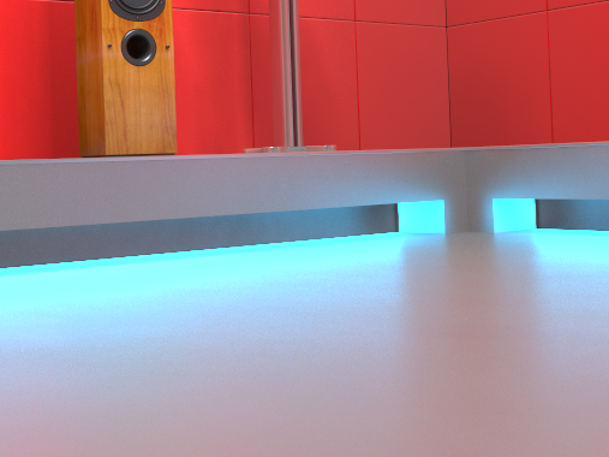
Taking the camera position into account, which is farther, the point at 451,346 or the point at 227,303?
the point at 227,303

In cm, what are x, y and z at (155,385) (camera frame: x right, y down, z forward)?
(-16, 16, 112)

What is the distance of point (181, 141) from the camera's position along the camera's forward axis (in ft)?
11.5

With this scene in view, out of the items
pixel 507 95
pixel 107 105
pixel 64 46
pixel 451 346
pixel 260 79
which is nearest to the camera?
pixel 451 346

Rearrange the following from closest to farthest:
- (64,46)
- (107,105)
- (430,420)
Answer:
(430,420) → (107,105) → (64,46)

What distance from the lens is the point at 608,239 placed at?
2789mm

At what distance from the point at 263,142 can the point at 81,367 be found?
8.35ft

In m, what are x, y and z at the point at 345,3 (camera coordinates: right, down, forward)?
(0.15, -0.84, 3.96)

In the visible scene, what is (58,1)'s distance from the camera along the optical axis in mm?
3209

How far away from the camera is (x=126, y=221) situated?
249cm

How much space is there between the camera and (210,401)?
1.04 metres

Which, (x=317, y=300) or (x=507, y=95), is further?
(x=507, y=95)

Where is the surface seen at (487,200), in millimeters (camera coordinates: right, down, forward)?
(536, -85, 3175)

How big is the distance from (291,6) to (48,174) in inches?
43.6

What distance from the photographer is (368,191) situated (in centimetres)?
298

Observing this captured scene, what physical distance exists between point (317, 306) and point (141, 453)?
2.79ft

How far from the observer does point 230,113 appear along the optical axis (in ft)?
11.9

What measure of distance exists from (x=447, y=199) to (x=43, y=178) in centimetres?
130

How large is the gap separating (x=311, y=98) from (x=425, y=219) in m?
0.85

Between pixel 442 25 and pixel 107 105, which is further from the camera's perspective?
pixel 442 25

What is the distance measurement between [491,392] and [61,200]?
1531 millimetres

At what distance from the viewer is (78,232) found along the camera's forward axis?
104 inches

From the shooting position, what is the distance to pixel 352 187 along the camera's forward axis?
2.94 meters
